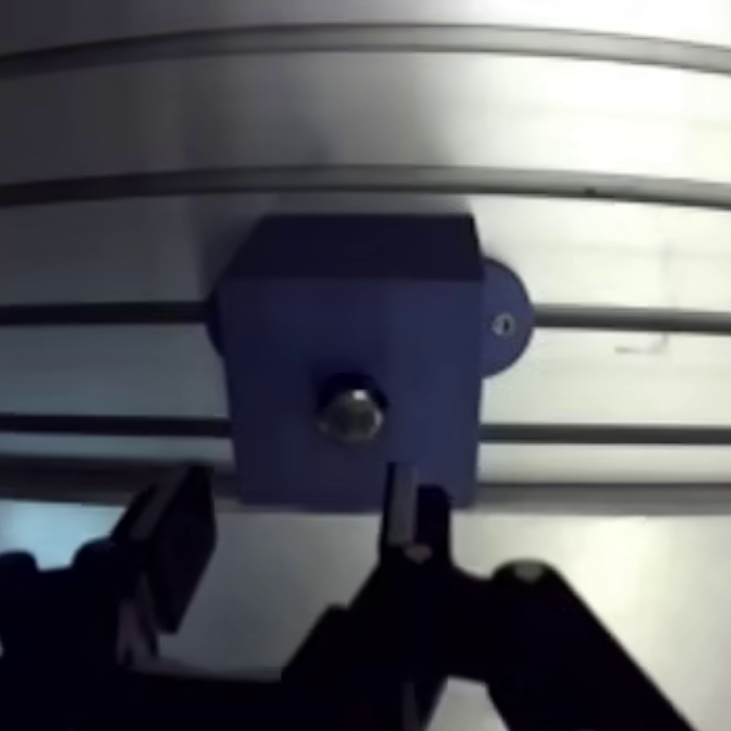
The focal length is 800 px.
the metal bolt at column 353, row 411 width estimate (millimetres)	19
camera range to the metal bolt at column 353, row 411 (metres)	0.22
